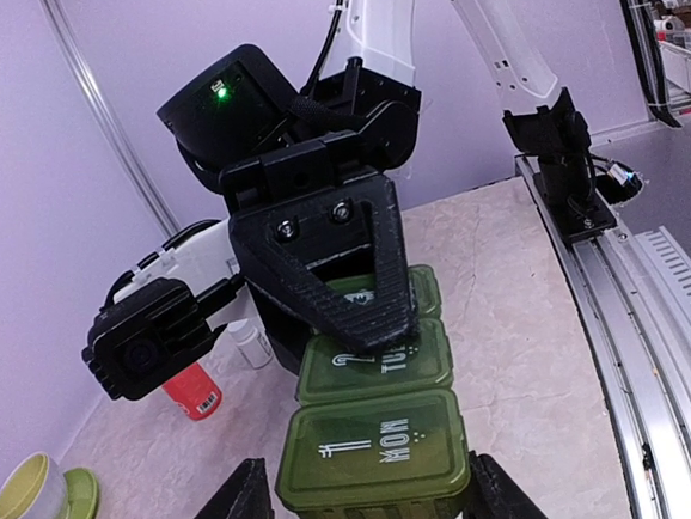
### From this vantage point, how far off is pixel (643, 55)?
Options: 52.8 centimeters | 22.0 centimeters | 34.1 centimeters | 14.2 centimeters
52.8 centimeters

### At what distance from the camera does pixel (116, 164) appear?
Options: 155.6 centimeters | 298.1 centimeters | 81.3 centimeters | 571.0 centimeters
81.3 centimeters

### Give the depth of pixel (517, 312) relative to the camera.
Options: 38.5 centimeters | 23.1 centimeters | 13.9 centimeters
38.5 centimeters

